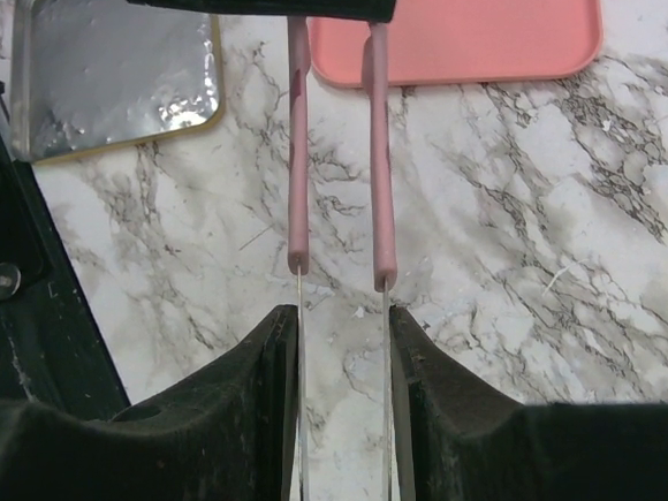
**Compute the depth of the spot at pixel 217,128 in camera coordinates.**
0.408 m

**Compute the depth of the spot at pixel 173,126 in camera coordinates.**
0.410 m

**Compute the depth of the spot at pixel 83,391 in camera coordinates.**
0.374 m

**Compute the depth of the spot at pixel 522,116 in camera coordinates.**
0.362 m

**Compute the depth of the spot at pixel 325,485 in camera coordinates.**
0.328 m

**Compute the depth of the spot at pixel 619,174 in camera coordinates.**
0.339 m

